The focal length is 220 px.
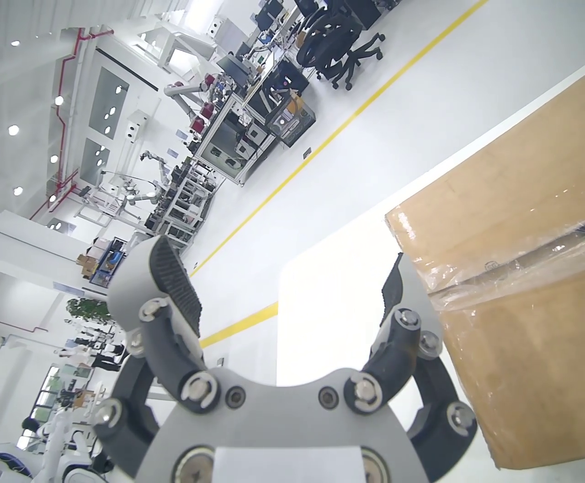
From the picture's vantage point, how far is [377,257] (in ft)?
1.473

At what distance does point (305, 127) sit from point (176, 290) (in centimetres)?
286.3

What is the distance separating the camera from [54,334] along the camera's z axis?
15.244ft

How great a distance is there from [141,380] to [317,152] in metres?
2.308

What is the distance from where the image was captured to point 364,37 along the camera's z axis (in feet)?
8.033

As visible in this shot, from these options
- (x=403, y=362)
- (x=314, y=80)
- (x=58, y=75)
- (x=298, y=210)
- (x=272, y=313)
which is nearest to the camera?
(x=403, y=362)

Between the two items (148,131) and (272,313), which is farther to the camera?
(148,131)

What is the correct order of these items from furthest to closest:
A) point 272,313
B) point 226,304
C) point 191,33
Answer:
point 191,33
point 226,304
point 272,313

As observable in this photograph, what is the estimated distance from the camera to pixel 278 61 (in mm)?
3043

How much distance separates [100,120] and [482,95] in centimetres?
754.9

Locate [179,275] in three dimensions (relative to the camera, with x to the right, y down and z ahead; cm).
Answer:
(-5.1, 1.6, 10.5)

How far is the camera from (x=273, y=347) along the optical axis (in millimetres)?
1444

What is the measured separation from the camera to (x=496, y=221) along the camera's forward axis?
18.2 cm

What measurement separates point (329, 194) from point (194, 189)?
12.894 feet

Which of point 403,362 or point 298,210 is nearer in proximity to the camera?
point 403,362

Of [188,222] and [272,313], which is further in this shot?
[188,222]

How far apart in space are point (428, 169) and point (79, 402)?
4.773 meters

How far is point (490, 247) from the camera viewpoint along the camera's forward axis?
0.584ft

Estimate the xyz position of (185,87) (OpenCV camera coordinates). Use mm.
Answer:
(-1381, -2162, 2921)

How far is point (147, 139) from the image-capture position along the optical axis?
5.283 metres

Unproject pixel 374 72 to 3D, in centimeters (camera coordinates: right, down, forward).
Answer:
(83.4, -159.4, 195.9)

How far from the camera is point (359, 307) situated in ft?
1.412

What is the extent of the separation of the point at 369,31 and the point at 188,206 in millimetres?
4113
